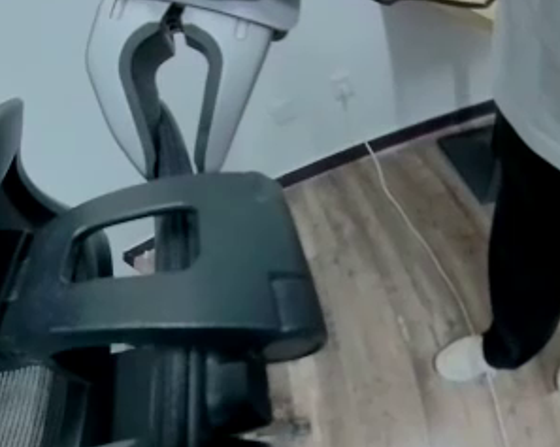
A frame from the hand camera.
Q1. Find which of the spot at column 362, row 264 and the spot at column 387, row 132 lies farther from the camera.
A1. The spot at column 387, row 132.

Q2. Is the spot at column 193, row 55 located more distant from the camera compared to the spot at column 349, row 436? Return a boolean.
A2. True

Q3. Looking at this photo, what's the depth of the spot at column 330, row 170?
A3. 1.58 meters.

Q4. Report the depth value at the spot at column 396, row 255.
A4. 1.21 meters.

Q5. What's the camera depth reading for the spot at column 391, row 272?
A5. 1.17 meters.

